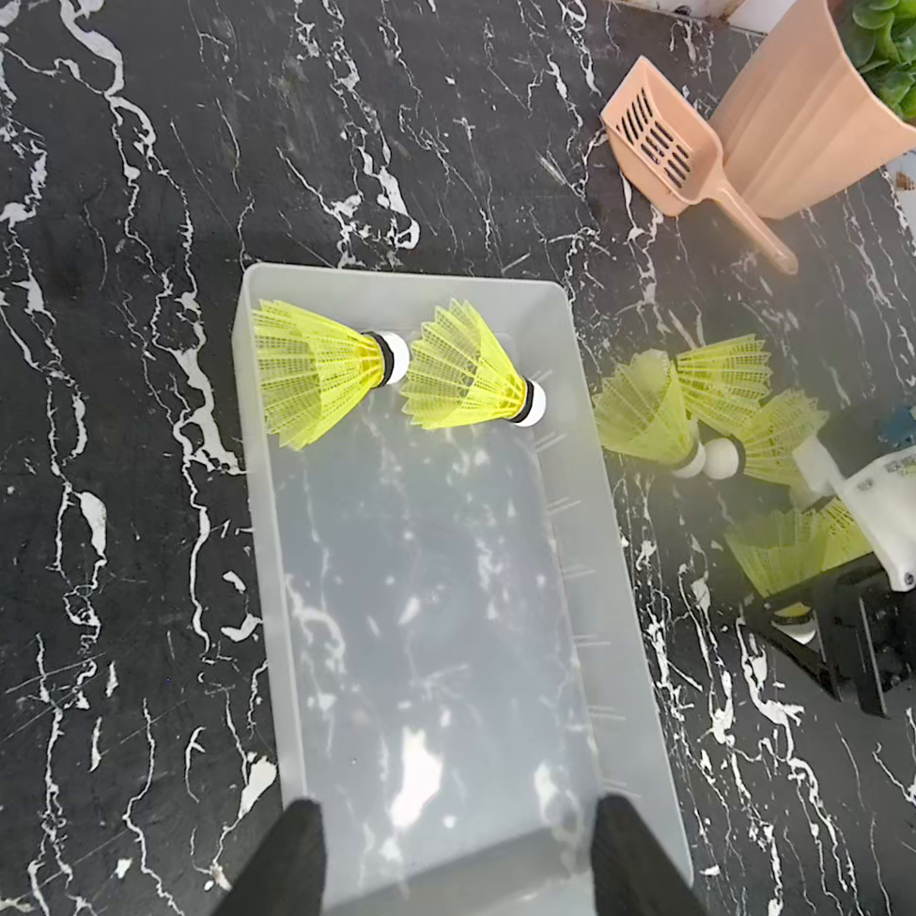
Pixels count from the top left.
[request] Pick whichever of the neon yellow plastic shuttlecock located at <723, 372> and the translucent frosted plastic box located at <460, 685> is closer to the fingertips.
[reply] translucent frosted plastic box
